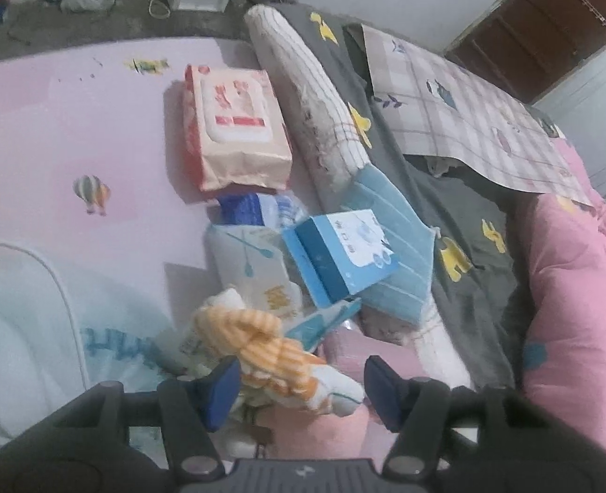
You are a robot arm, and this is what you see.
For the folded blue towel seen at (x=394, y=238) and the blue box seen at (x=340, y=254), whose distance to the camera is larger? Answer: The folded blue towel
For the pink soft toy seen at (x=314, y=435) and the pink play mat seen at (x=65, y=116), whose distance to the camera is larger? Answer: The pink play mat
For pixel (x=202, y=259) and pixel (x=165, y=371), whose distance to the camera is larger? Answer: Pixel (x=202, y=259)
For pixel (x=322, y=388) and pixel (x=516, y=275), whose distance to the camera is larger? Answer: Pixel (x=516, y=275)
